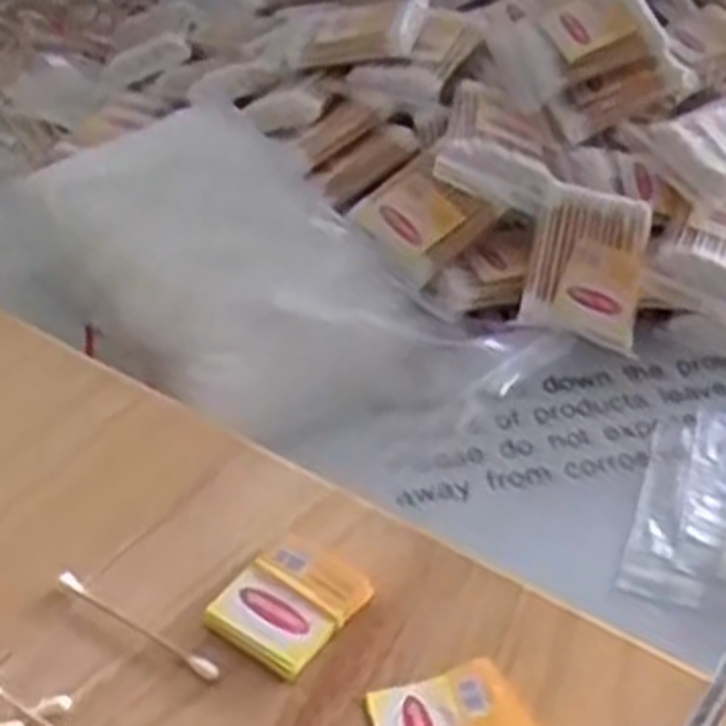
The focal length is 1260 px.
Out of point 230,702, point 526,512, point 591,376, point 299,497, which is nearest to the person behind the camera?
point 230,702

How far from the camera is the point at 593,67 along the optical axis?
67.7 centimetres

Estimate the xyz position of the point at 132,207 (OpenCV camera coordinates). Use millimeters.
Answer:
(-113, -77, 635)

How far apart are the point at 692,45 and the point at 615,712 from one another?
424 mm

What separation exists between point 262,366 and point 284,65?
0.212 meters

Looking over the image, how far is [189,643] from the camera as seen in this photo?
1.519 ft

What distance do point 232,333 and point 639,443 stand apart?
0.202m

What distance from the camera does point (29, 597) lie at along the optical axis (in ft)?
1.554

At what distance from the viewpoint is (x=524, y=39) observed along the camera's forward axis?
2.280 feet

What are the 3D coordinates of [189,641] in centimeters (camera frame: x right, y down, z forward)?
(-6.0, 9.8, 46.4)

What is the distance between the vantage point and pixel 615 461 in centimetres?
59.9

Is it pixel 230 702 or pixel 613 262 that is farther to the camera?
pixel 613 262

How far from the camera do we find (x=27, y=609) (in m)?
0.469

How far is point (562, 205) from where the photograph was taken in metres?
0.643

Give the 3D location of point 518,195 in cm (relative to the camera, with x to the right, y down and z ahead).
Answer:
(8.2, -8.8, 66.0)

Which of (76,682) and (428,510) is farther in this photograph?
(428,510)

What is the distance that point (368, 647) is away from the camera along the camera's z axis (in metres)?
0.459

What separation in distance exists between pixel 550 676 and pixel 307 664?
85 mm

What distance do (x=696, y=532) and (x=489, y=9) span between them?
1.158 ft

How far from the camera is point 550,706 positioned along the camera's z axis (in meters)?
0.440

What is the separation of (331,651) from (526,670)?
0.225 feet

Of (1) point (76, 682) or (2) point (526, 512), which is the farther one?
(2) point (526, 512)

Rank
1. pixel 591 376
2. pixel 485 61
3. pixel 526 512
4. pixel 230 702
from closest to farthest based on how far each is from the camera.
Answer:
pixel 230 702
pixel 526 512
pixel 591 376
pixel 485 61
